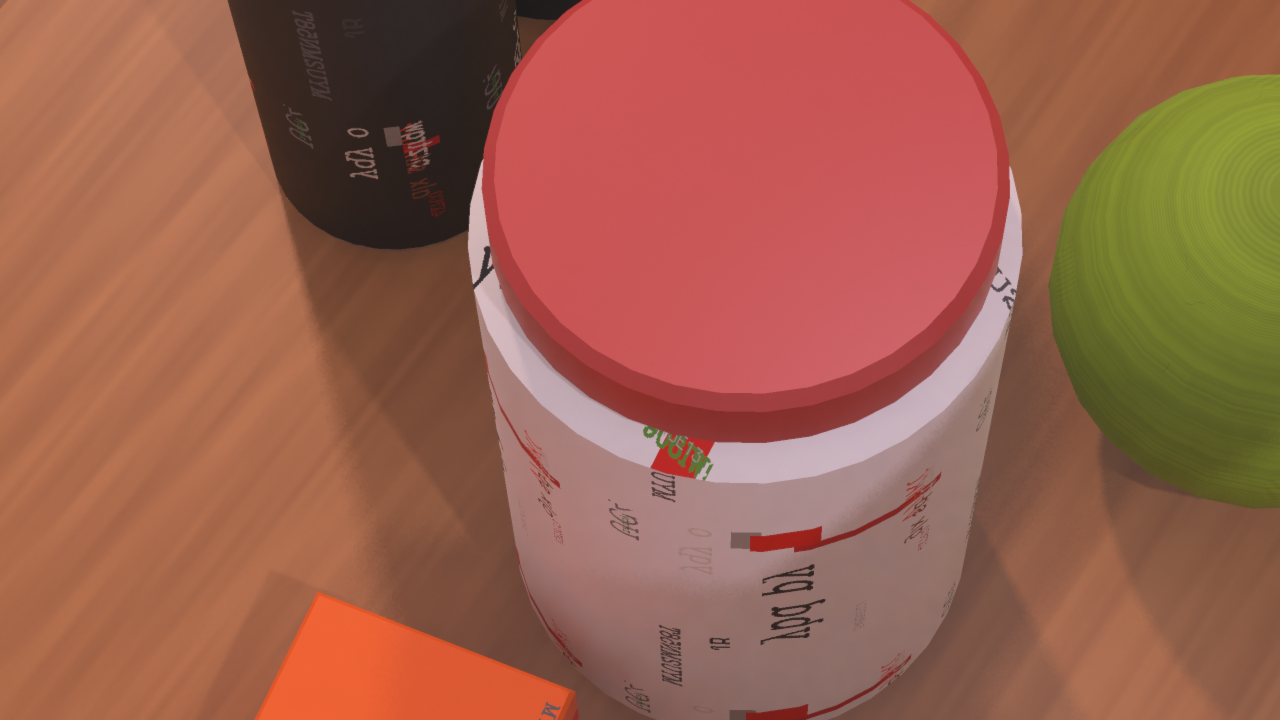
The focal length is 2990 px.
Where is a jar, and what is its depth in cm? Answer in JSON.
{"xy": [743, 341], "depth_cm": 43.4}
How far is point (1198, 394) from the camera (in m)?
0.524
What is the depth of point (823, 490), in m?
0.452
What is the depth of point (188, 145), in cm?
61.6
